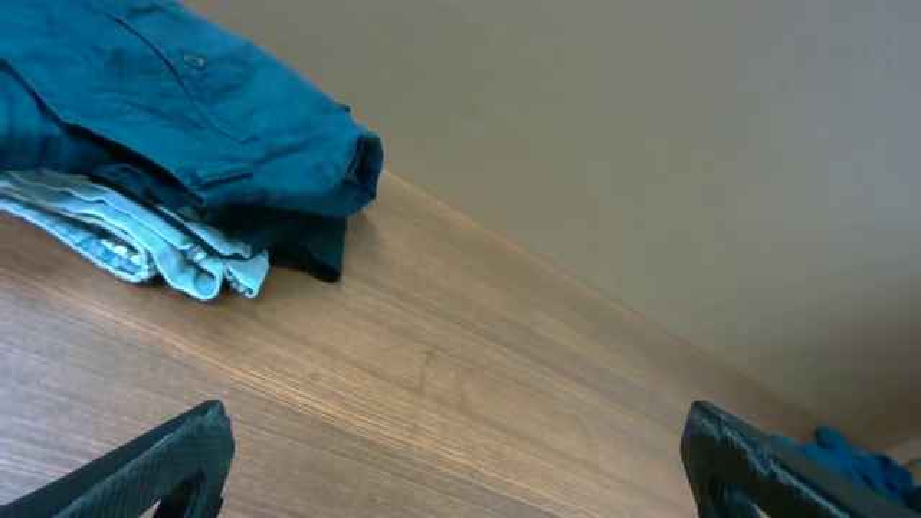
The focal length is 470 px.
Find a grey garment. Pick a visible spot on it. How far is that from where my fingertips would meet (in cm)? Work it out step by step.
Where the fingertips would meet: pixel (456, 425), depth ≈ 9.5 cm
Grey garment: pixel (123, 236), depth ≈ 26.2 cm
Forward = object depth − fingertip depth = 26.2 − 9.5 = 16.7 cm
Right of the fingertips ≈ -19.1 cm
Down from the fingertips ≈ -4.7 cm
Distance = √(forward² + right² + down²) = √(16.7² + (-19.1)² + (-4.7)²) = 25.8 cm
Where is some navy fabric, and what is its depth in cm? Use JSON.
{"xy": [871, 469], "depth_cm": 70.3}
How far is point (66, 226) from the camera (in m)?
0.27
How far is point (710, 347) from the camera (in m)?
0.73
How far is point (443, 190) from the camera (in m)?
0.61
